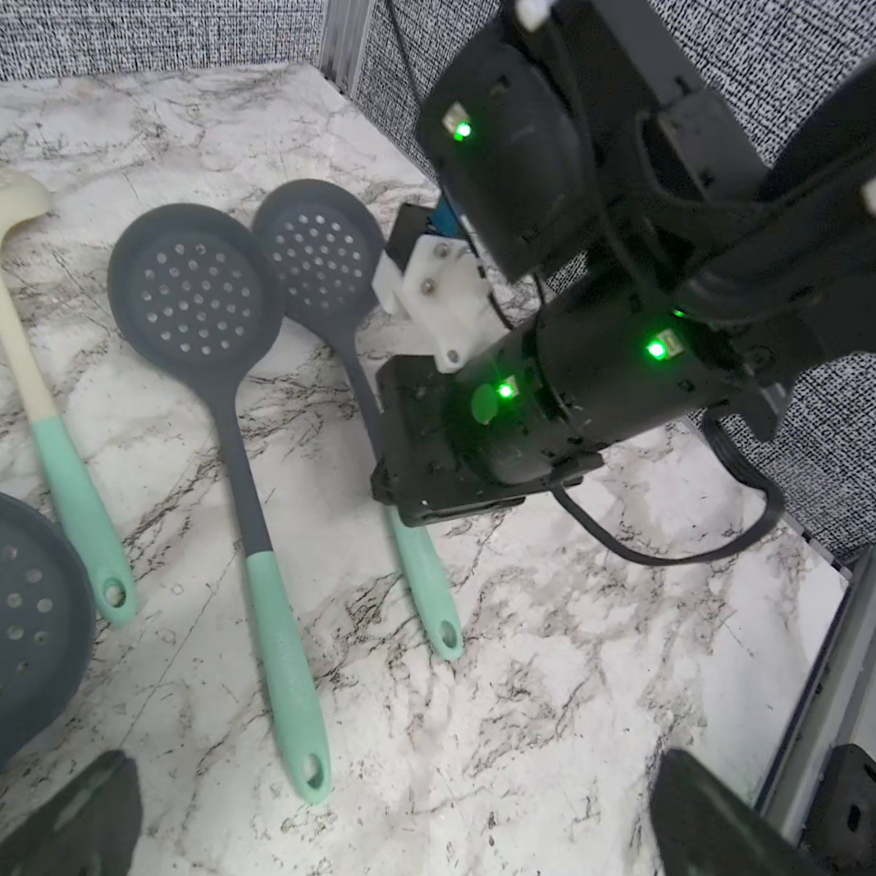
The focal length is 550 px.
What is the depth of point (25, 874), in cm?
6.7
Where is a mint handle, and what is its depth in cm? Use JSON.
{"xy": [85, 521], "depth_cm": 26.1}
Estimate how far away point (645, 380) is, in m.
0.166
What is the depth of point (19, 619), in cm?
22.0
